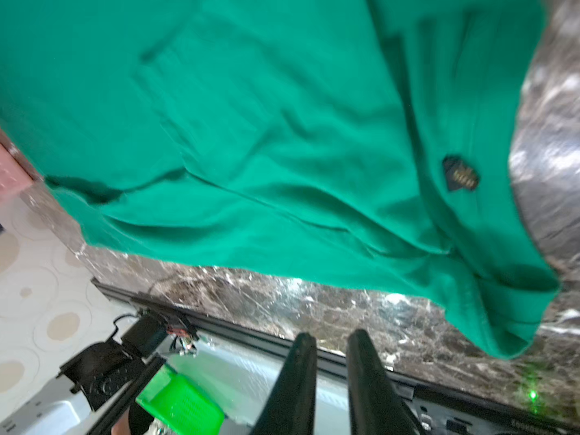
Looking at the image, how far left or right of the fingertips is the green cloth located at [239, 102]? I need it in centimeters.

Left by 6 cm

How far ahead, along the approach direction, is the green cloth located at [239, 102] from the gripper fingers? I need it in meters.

0.11 m

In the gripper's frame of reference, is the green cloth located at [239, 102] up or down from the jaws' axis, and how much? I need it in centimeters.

Up by 6 cm

